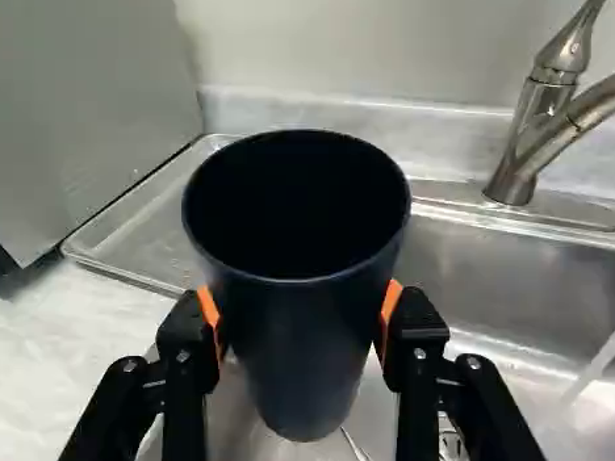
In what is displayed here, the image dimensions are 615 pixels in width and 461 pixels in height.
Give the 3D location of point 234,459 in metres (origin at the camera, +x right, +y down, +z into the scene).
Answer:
(-0.084, 0.262, 0.363)

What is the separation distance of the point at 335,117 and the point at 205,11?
0.267 metres

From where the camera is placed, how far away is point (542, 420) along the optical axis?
41.1cm

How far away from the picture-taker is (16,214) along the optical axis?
293 mm

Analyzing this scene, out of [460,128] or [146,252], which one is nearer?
[146,252]

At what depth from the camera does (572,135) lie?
28.9 cm

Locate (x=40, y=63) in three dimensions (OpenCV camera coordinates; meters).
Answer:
(-0.257, -0.160, 0.283)

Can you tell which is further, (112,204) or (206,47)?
(206,47)

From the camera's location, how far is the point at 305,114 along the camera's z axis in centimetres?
51.0

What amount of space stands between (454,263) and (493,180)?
118 mm

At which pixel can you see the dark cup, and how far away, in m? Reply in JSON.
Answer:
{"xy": [306, 344], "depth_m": 0.109}

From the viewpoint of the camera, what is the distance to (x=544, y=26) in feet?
1.217

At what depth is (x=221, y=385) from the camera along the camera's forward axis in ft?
0.960

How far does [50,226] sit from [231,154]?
0.313m

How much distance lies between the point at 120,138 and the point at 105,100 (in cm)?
4.8

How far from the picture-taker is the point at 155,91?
0.425m

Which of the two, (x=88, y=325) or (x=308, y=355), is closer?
(x=308, y=355)

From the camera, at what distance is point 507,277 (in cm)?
41.5
